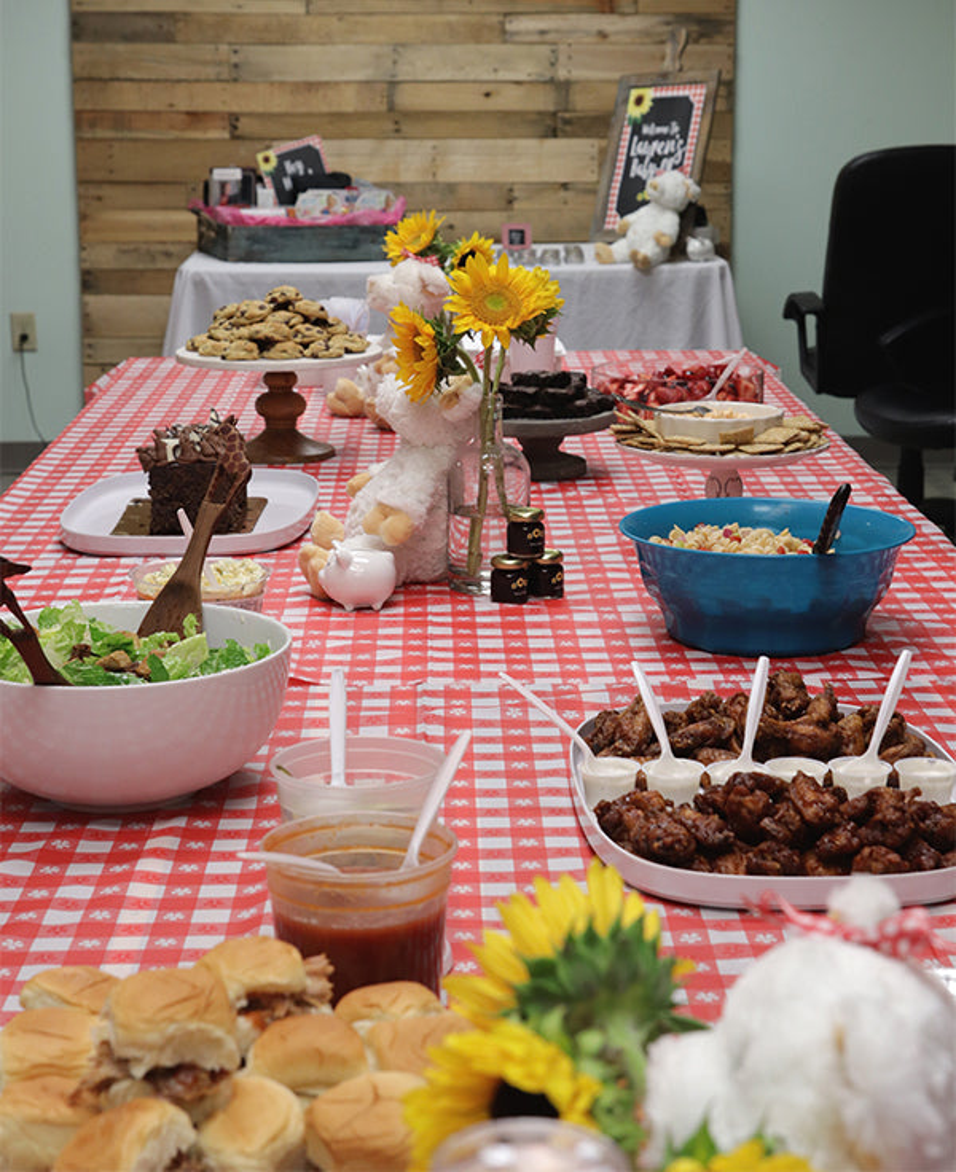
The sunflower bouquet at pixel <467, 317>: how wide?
0.18 m
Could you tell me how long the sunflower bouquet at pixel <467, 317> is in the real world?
0.42 m
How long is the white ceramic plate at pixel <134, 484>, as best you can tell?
0.34 m
